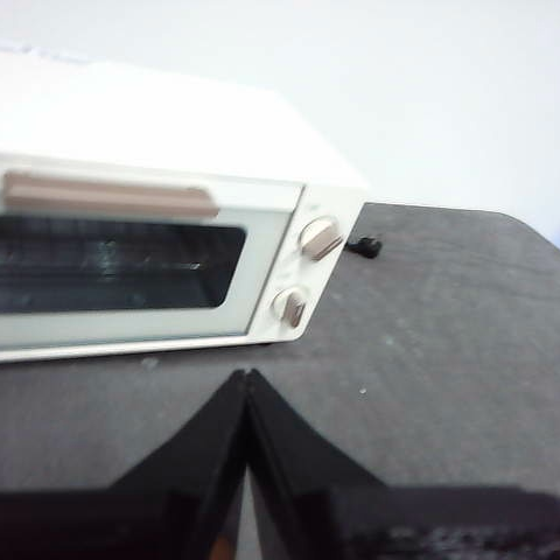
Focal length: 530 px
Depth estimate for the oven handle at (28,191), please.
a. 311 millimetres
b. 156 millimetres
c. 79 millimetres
a
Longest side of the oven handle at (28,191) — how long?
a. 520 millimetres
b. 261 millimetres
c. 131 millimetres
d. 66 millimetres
c
